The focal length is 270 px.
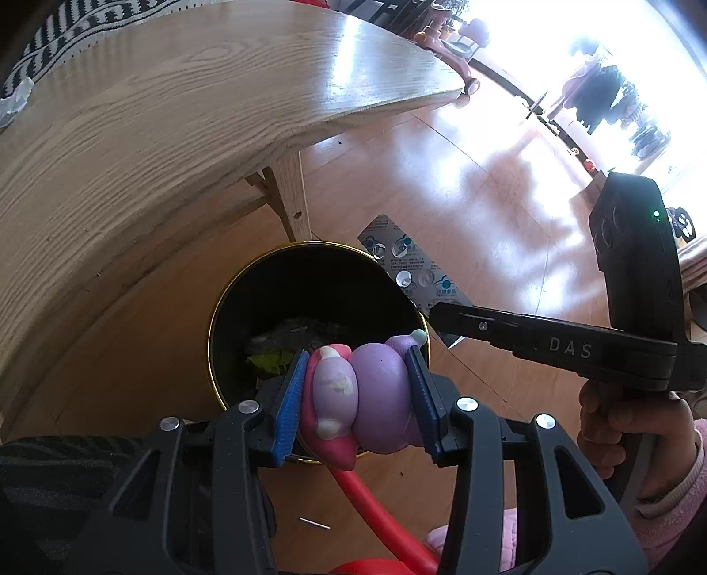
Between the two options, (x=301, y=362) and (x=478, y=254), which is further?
(x=478, y=254)

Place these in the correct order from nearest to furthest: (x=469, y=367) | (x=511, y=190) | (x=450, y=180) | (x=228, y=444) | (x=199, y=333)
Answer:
(x=228, y=444), (x=199, y=333), (x=469, y=367), (x=450, y=180), (x=511, y=190)

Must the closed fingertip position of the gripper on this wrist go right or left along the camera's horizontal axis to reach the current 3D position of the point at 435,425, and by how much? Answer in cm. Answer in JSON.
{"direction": "right", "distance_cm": 2.4}

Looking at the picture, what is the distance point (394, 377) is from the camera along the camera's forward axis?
0.339ft

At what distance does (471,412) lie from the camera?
0.235ft

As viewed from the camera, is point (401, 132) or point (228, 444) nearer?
point (228, 444)

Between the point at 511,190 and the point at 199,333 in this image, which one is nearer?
the point at 199,333

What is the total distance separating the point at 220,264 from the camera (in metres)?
0.542

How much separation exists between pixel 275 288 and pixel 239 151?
0.878ft

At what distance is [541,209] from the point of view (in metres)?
1.140

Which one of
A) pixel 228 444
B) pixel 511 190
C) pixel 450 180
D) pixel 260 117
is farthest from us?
pixel 511 190

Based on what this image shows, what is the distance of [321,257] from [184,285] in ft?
1.224

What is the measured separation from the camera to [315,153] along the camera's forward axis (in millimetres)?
765

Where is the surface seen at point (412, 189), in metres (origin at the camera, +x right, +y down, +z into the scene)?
(0.189, -0.321, 0.837)

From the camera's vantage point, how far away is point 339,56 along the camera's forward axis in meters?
0.166

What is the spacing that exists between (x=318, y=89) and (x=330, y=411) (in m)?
0.170

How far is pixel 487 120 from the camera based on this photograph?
140.8 cm

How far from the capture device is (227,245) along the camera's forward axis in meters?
0.563

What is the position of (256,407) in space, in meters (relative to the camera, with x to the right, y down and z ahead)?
(-0.031, 0.038, 0.076)

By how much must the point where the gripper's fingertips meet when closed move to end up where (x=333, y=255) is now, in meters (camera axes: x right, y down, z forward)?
(-0.025, -0.072, 0.187)

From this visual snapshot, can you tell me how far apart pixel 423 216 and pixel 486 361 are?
46.6 centimetres

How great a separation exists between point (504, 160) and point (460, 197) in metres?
0.641

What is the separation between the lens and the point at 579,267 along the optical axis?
108.8 centimetres

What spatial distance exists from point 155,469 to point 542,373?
973 mm

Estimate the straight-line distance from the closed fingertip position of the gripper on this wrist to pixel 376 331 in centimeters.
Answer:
27.7

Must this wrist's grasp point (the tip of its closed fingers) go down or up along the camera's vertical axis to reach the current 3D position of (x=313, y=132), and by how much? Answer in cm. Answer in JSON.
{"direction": "up", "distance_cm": 11.3}

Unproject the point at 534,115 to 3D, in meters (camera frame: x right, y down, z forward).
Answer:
(2.069, -1.991, 2.162)
